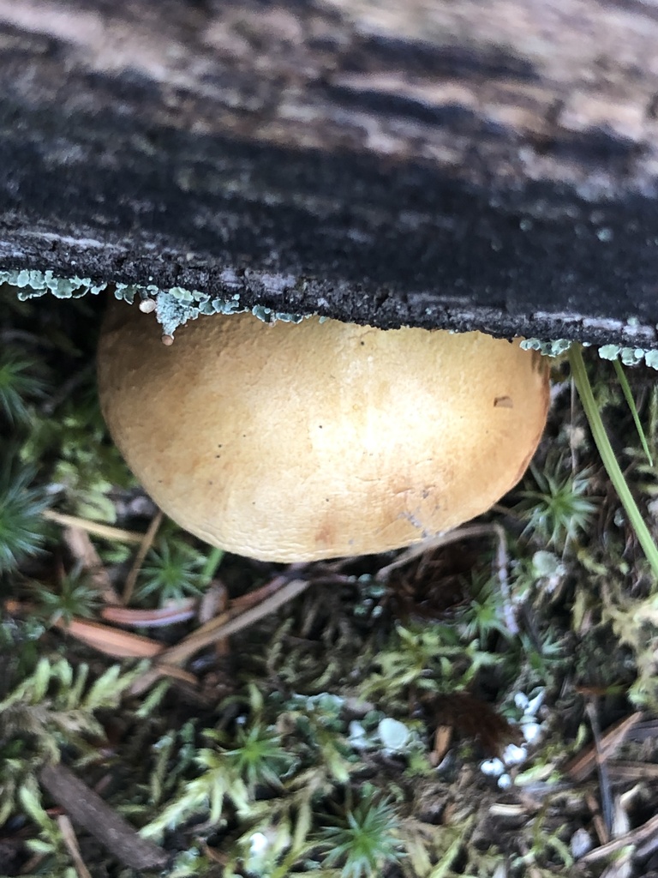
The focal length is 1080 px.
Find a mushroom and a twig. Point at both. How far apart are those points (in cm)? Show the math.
Mushroom: pixel (320, 429), depth ≈ 15.5 cm
Twig: pixel (219, 630), depth ≈ 19.5 cm
Offset in the image plane ≈ 4.0 cm
Depth offset = 19.5 − 15.5 = 4.0 cm
Distance = √(offset in the image plane² + depth offset²) = √(4.0² + 4.0²) = 5.7 cm
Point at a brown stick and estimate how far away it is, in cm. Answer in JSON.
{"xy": [101, 819], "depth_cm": 17.9}
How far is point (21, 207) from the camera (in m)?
0.116
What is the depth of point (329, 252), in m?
0.119
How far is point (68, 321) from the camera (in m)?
0.194
